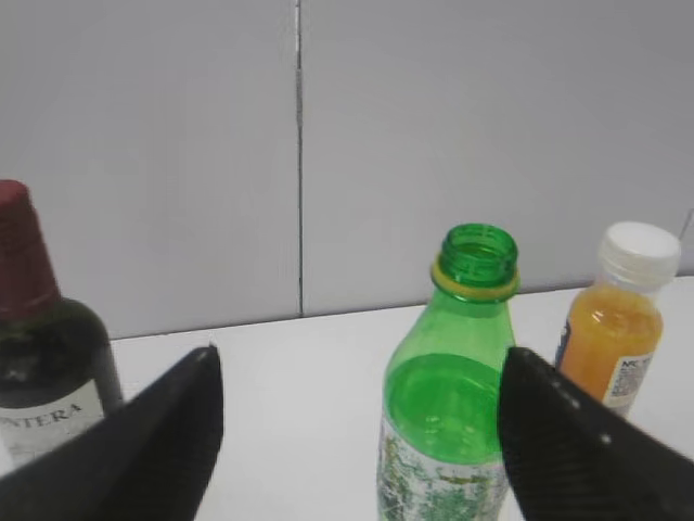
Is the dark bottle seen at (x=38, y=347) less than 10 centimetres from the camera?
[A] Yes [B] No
[B] No
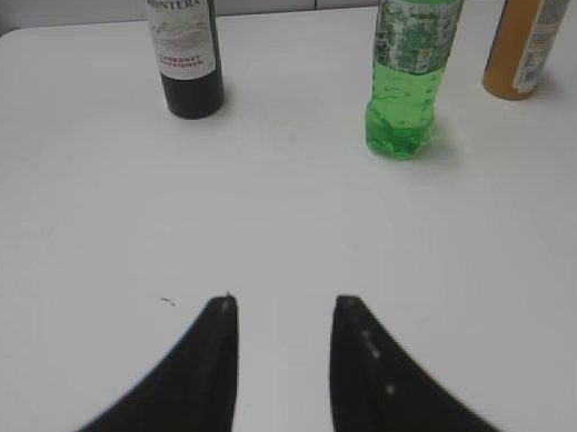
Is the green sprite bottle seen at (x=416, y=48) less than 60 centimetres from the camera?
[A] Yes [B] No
[A] Yes
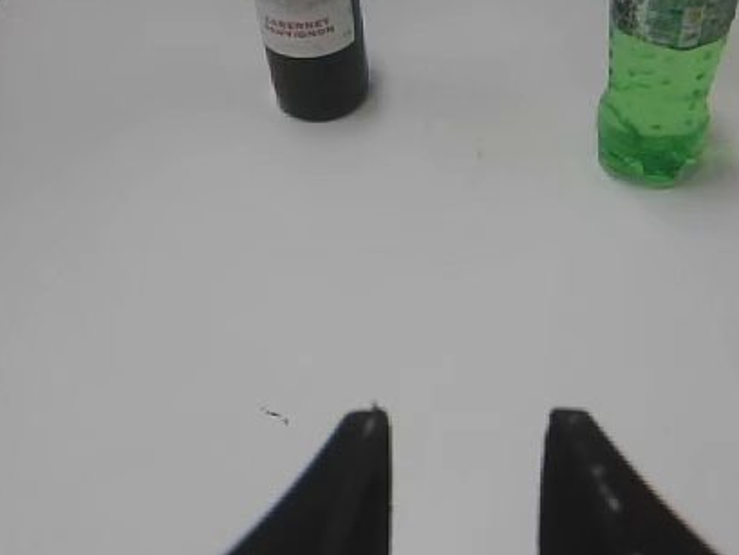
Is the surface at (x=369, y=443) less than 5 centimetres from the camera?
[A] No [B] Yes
[A] No
